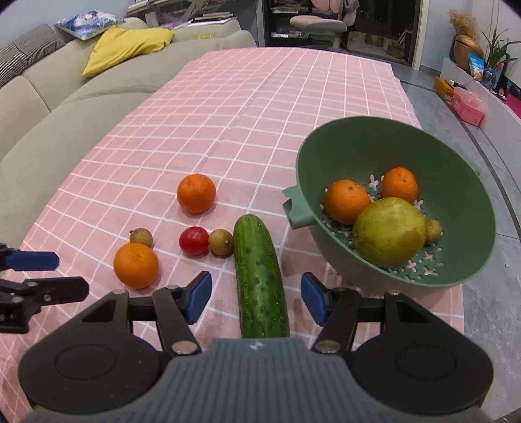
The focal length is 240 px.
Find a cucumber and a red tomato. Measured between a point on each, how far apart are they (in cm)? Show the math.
Cucumber: at (263, 313), depth ≈ 15.7 cm
Red tomato: at (194, 238), depth ≈ 21.9 cm
Offset in the image plane ≈ 7.7 cm
Depth offset = 21.9 - 15.7 = 6.2 cm
Distance = √(offset in the image plane² + depth offset²) = √(7.7² + 6.2²) = 9.9 cm
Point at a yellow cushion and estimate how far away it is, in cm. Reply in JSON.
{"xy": [118, 44], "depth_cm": 84.0}
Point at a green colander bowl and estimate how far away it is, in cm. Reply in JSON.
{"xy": [355, 149], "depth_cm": 24.5}
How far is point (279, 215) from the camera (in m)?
0.25
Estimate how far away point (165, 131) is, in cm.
38.7
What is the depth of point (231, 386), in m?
0.04
